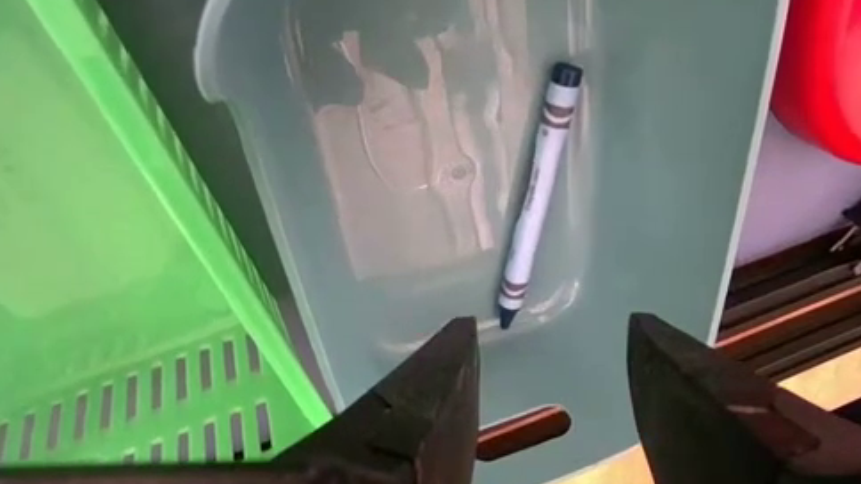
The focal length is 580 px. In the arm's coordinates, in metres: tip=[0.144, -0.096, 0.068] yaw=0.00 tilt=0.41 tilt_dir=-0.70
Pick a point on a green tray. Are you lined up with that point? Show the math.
Green tray: pixel (112, 358)
Where the gripper would land: (448, 171)
Gap right in the picture ≈ -0.102 m
Gap up in the picture ≈ -0.042 m
Picture right, in the arm's axes = (cos(yaw), sin(yaw)) = (cos(0.00), sin(0.00)) = (1.000, 0.000)
Picture up, in the arm's axes = (-sin(yaw), cos(yaw)) = (0.000, 1.000)
Move = gap right × picture right + gap up × picture up = -0.102 × (1.000, 0.000) + (-0.042) × (0.000, 1.000) = (-0.102, -0.042) m
Goal = tip + move = (0.144, -0.096) + (-0.102, -0.042) = (0.042, -0.138) m
Distance to move = √((-0.102)² + (-0.042)²) = 0.110 m
Lined up (within 0.02 m)? 0.110 ≥ 0.02, so no
